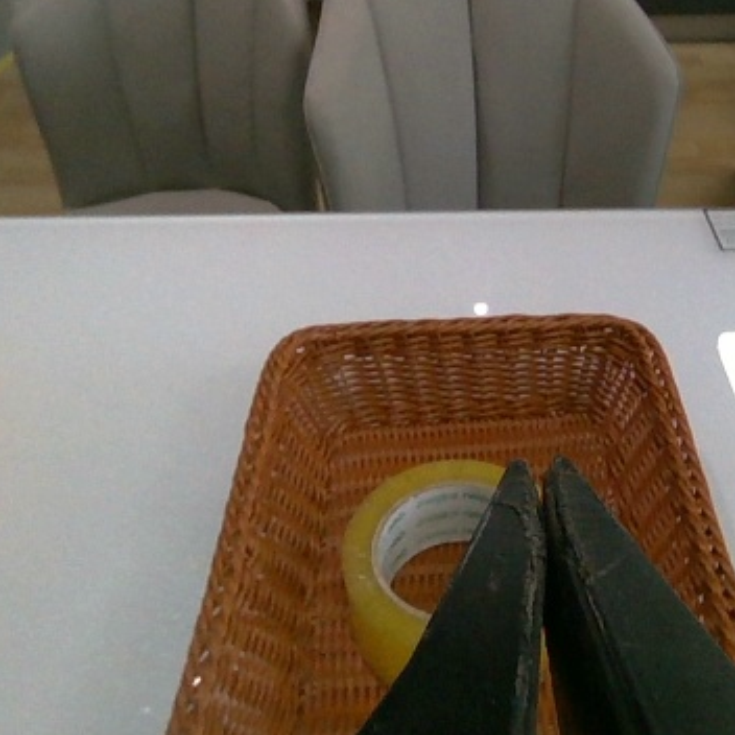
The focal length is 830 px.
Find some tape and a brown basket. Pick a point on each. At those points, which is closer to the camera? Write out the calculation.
Tape: pixel (427, 506), depth ≈ 43.3 cm
Brown basket: pixel (358, 401), depth ≈ 53.8 cm
Comparison: 43.3 < 53.8
Answer: tape
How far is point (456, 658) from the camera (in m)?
0.07
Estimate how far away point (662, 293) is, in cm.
69.2
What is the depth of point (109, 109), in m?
1.37
